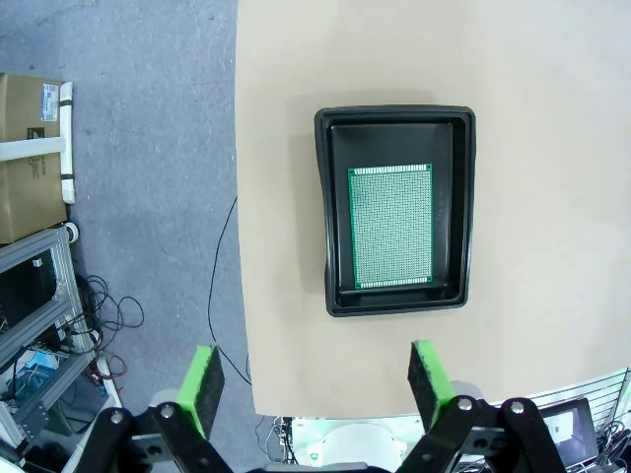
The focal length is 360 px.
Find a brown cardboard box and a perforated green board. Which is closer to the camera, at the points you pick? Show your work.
Brown cardboard box: at (32, 202), depth ≈ 99.8 cm
Perforated green board: at (390, 196), depth ≈ 32.4 cm
Depths: 32.4 < 99.8
Closer to the camera: perforated green board
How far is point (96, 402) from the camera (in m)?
1.541
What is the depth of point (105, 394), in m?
1.512
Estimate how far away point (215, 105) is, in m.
1.128
